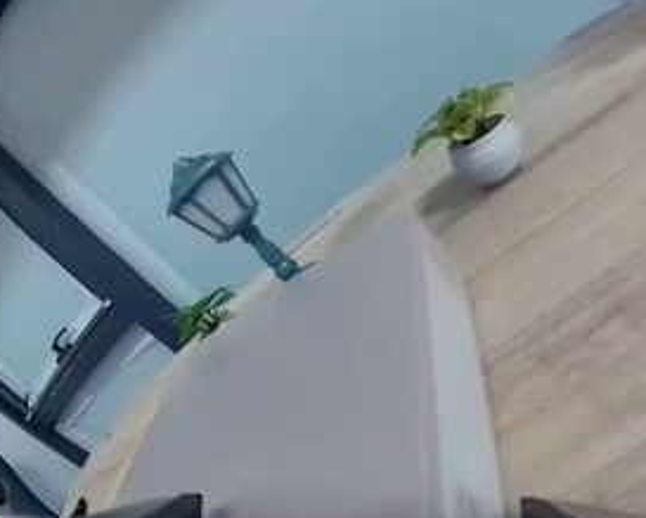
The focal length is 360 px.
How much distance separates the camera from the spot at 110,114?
33.3 inches.
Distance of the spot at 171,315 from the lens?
38.3 inches.
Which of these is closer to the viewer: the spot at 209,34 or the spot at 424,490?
The spot at 424,490.
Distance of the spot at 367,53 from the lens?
31.3 inches.
